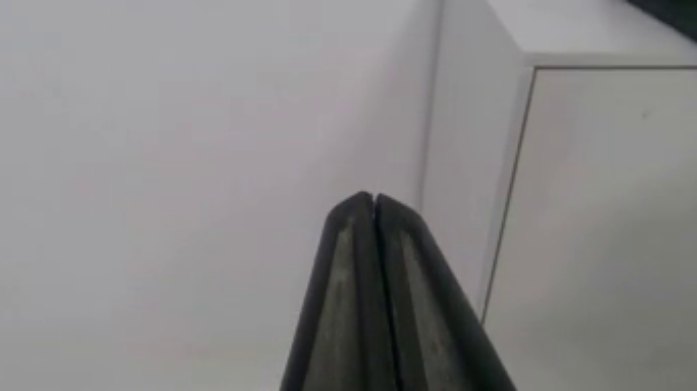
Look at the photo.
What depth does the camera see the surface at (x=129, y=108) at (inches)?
26.5 in
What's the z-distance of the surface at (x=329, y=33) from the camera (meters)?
0.651 m
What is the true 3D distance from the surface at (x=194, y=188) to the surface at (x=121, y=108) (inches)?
4.6 in
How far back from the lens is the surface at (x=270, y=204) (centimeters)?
75.8 cm
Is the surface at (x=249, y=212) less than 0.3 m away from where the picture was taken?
Nope
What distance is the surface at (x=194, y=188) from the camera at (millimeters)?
735 mm
